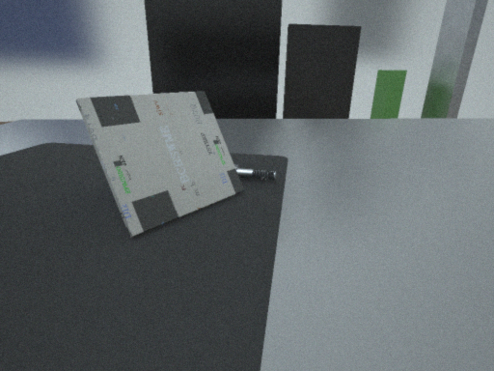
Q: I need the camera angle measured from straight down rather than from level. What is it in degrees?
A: About 69°
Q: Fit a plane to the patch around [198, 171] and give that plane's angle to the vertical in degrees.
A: About 31°
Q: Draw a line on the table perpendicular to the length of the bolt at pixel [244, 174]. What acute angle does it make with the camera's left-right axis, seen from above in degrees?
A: About 79°
